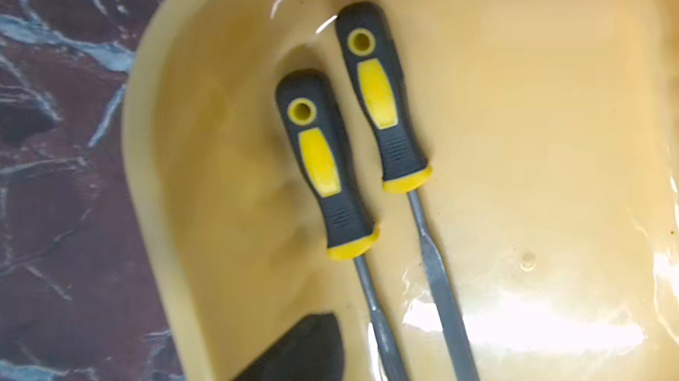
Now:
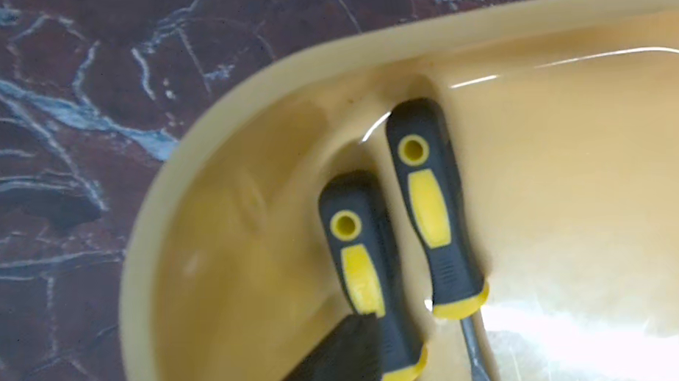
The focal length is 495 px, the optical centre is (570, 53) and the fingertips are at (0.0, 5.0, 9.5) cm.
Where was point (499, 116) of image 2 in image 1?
[434, 20]
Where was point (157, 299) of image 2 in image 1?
[156, 155]
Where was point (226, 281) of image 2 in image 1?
[200, 158]
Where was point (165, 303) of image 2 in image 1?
[161, 159]
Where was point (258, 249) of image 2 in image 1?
[223, 134]
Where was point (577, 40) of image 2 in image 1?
out of view
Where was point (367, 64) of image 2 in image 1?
out of view
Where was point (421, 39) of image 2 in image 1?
out of view
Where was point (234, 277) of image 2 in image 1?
[205, 156]
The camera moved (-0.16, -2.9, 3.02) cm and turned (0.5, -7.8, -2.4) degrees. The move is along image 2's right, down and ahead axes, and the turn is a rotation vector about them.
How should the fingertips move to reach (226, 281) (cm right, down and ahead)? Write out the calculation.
Match in image 1: (200, 158)
Lens distortion: small
Without the rotation = (200, 158) rotated by (-0.5, 7.8, 2.4) degrees = (292, 140)
Shift in y = 140 - 281 = -141 px
Pixels from centre = 140 - 53 = 87 px
Depth = (focal length × move down - pixels from centre × move ahead) / shift = (495 × (-2.9) - 87 × 3.02) / (-141) = (-1435.5 - 262.74) / (-141) = -1698.24 / (-141) = 12.0 cm
Right of the camera ≈ -8.3 cm
Down from the camera ≈ 5.2 cm
Offset = (right, down, depth) - fingertips = (-8.3, 5.2, 12.0) - (0.0, 5.0, 9.5) = (-8.3, 0.2, 2.5) cm
Between the fingers? no
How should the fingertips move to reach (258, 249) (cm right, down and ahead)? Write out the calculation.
Match in image 1: (223, 134)
Lens distortion: small
Without the rotation = (223, 134) rotated by (-0.5, 7.8, 2.4) degrees = (312, 120)
Shift in y = 120 - 249 = -129 px
Pixels from centre = 120 - 53 = 67 px
Depth = (focal length × move down - pixels from centre × move ahead) / shift = (495 × (-2.9) - 67 × 3.02) / (-129) = (-1435.5 - 202.34) / (-129) = -1637.84 / (-129) = 12.7 cm
Right of the camera ≈ -8.0 cm
Down from the camera ≈ 4.7 cm
Offset = (right, down, depth) - fingertips = (-8.0, 4.7, 12.7) - (0.0, 5.0, 9.5) = (-8.0, -0.3, 3.2) cm
Between the fingers? no
